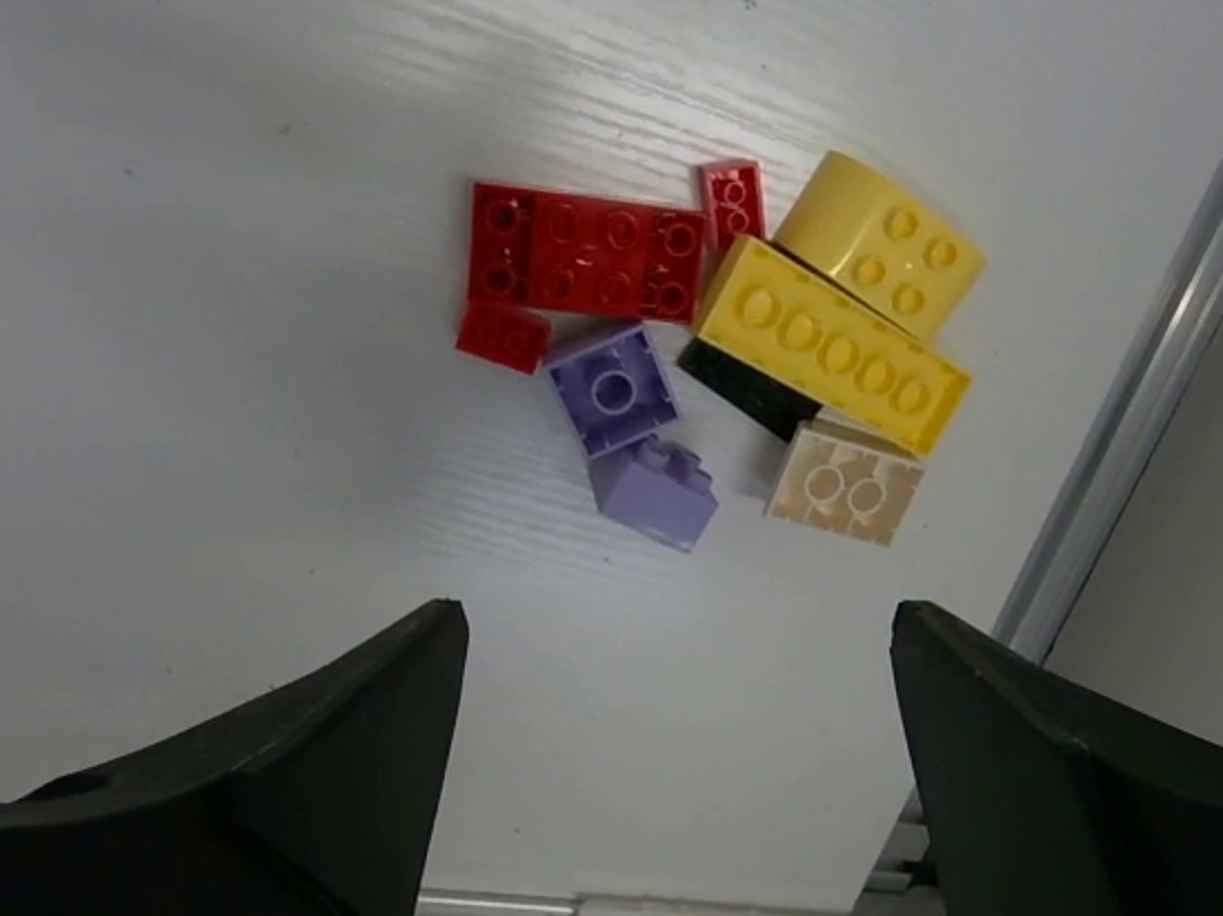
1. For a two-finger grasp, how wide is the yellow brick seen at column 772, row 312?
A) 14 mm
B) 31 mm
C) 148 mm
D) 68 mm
B
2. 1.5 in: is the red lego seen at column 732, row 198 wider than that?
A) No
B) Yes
A
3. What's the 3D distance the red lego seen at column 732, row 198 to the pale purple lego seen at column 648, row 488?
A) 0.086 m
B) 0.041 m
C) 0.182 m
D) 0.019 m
A
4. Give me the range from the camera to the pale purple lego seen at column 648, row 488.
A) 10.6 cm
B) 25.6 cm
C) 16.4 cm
B
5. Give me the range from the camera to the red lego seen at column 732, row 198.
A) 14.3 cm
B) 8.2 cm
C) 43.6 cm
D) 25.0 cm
D
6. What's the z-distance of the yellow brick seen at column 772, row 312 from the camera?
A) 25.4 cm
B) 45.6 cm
A
